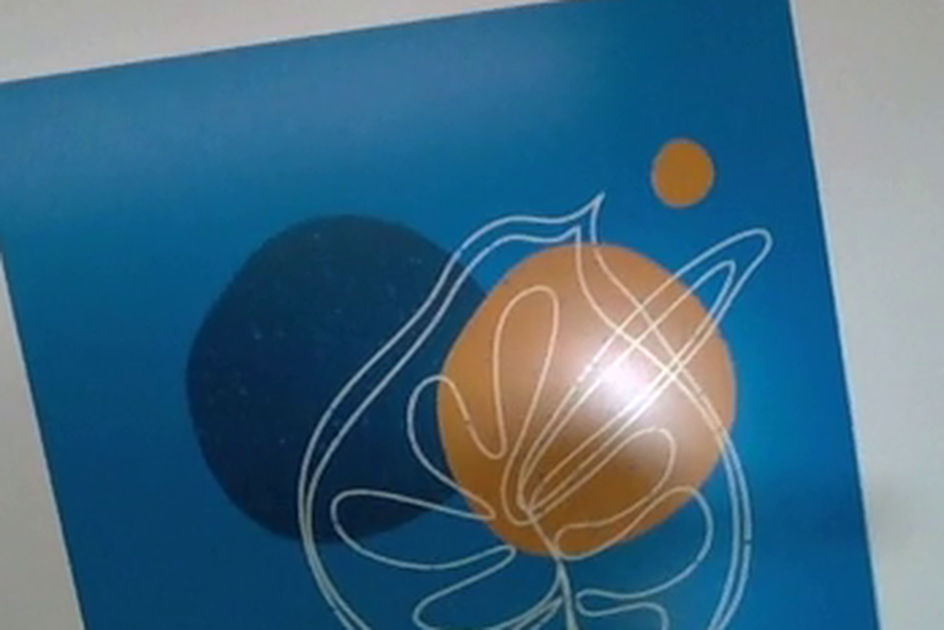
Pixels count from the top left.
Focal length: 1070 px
Edge to edge, the orange disc spans 0.153 meters.
Taking depth into account, the orange disc seen at (584,400) and the blue panel seen at (226,175) are 0.212 meters apart.
The distance between the lens and the orange disc is 0.550 meters.
